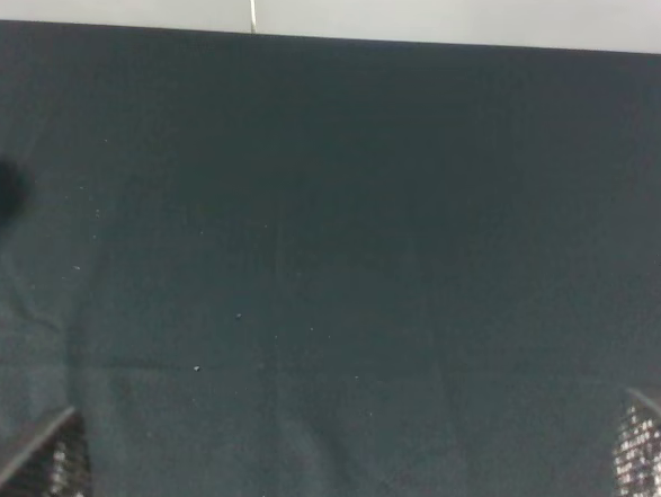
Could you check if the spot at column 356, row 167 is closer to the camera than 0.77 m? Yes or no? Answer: yes
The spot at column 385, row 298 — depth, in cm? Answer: 44.9 cm
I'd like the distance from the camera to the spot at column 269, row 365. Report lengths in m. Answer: 0.411 m
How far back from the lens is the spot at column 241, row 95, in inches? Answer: 22.9 in
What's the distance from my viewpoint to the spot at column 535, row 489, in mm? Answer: 370 mm
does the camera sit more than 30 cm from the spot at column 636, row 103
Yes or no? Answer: yes
